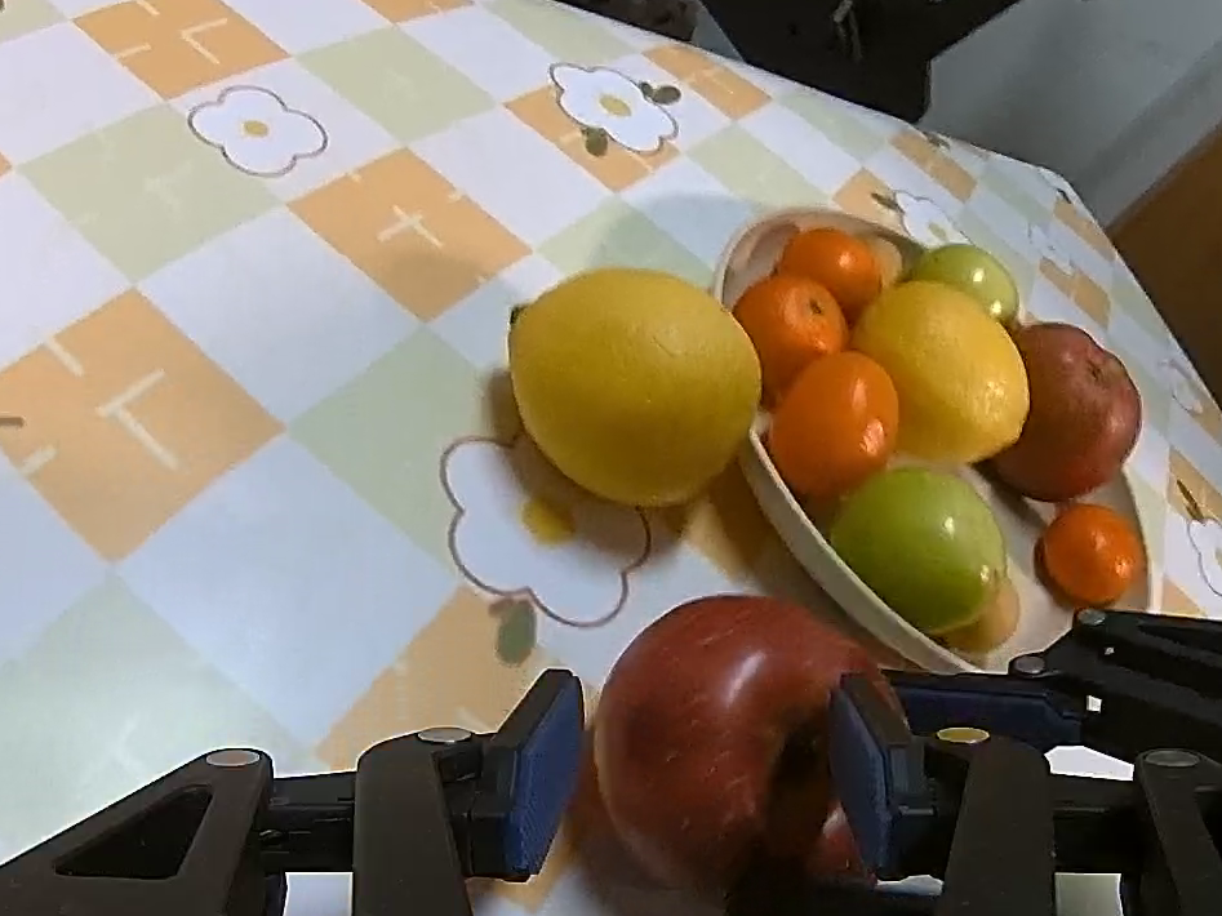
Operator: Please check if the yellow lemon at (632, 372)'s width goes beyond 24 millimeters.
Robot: yes
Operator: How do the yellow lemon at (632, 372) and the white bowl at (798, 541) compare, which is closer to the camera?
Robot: the yellow lemon
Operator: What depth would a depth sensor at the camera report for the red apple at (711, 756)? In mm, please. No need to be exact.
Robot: 145 millimeters
